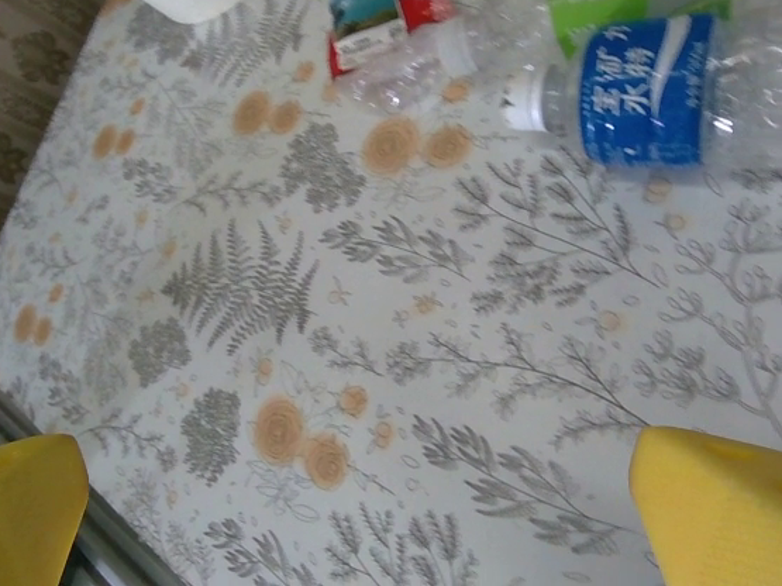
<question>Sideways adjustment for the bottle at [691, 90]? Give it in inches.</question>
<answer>right by 5.1</answer>
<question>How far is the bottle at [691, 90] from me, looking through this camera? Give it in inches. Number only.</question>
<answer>8.2</answer>
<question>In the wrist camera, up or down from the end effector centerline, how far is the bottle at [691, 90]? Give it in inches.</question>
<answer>up by 1.5</answer>
